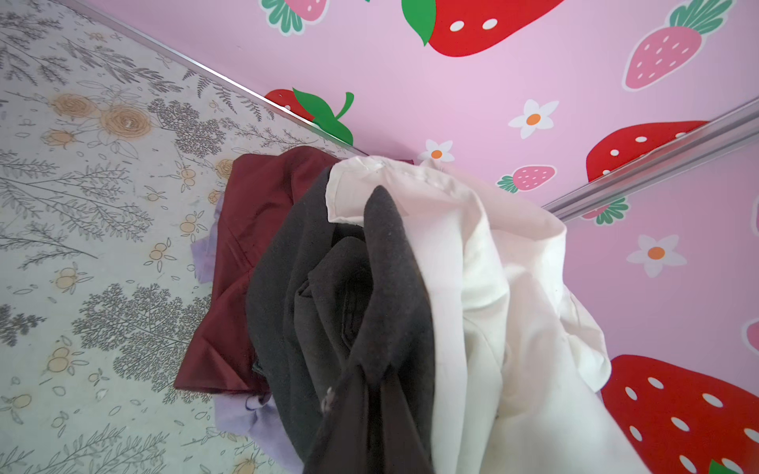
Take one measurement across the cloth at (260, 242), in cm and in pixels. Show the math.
Real span ≈ 24.1 cm
Edges: (217, 392), (288, 151)
Apparent span = √((288 − 217)² + (392 − 151)²) = 251 px
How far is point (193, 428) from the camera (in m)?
0.226
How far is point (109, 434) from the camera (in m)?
0.201
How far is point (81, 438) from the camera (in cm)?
19.4
